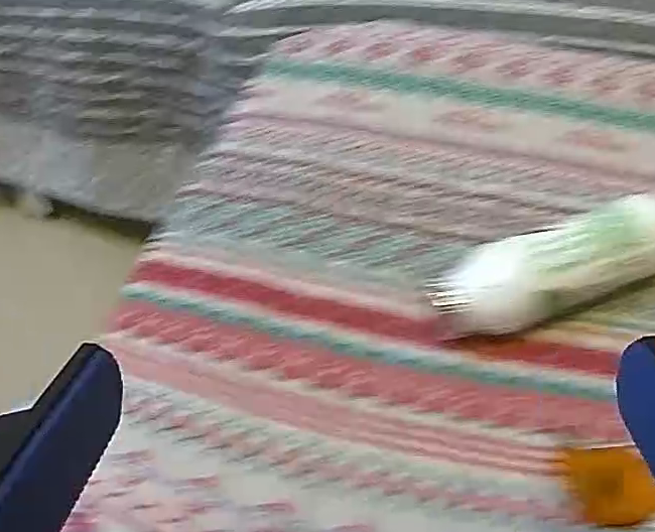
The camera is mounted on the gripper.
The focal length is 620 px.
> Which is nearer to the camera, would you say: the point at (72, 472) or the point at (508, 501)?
point at (72, 472)
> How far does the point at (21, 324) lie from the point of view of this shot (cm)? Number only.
67.6
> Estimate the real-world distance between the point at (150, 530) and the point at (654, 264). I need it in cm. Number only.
23.5
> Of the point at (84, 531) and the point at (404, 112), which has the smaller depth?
point at (84, 531)
